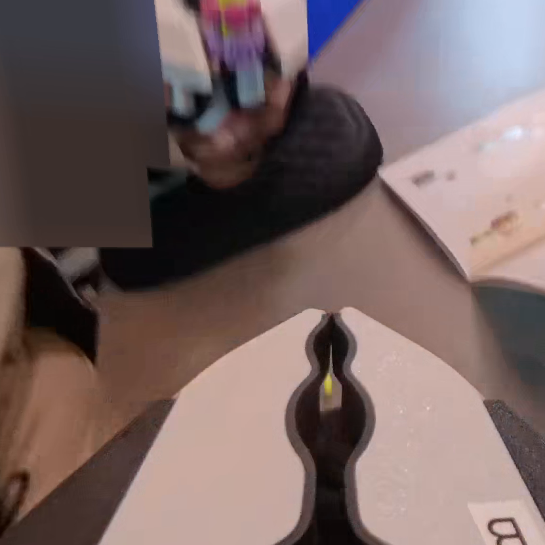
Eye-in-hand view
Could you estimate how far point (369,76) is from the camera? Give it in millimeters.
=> 388 millimeters
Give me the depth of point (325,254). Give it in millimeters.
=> 279 millimeters
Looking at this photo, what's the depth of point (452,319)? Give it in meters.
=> 0.218 meters
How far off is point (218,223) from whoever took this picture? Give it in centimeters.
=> 30.8 centimeters
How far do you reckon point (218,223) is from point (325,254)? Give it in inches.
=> 2.6 inches
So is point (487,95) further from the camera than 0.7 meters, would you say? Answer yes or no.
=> no
